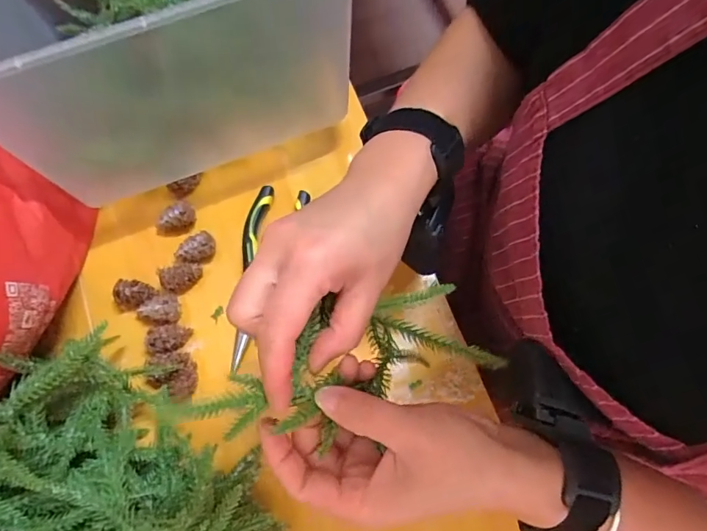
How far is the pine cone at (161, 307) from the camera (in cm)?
38.9
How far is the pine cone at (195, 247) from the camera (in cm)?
40.7
